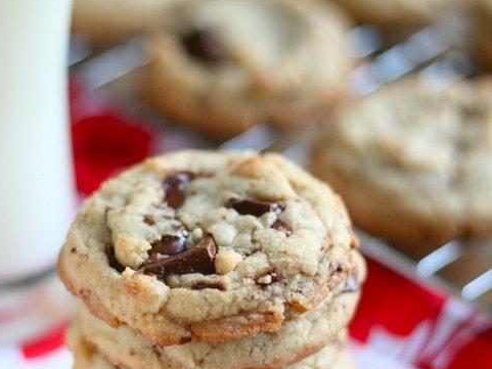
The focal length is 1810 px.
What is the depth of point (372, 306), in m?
0.511
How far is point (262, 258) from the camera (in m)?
0.415
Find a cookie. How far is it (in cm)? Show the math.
Position in the image: (208, 246)
Edges: (58, 261), (351, 232)
Size in pixels = √((351 - 58)² + (261 - 232)²) = 294 px
Physical size ≈ 6.8 cm
Depth = focal length × physical size / size in pixels = 1810 × 6.8 / 294 = 41.9 cm
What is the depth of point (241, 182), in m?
0.440
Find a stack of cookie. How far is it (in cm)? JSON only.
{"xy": [212, 328], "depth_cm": 40.5}
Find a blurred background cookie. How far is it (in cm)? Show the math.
Position in the image: (251, 60)
Edges: (142, 87), (347, 36)
Size in pixels = √((347 - 142)² + (87 - 36)²) = 211 px
Physical size ≈ 6.8 cm
Depth = focal length × physical size / size in pixels = 1810 × 6.8 / 211 = 58.3 cm
